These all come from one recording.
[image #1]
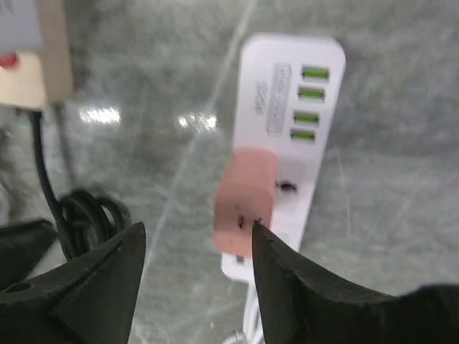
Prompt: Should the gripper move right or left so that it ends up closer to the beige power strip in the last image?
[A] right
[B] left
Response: B

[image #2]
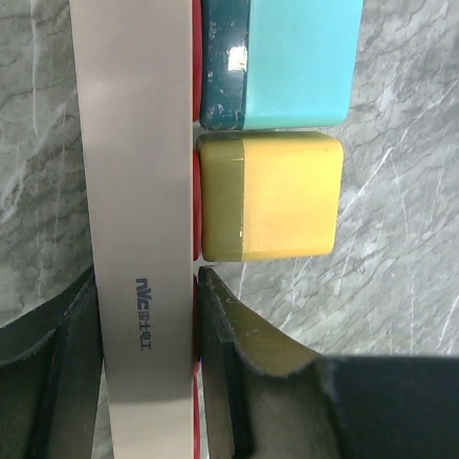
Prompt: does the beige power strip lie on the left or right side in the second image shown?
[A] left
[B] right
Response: A

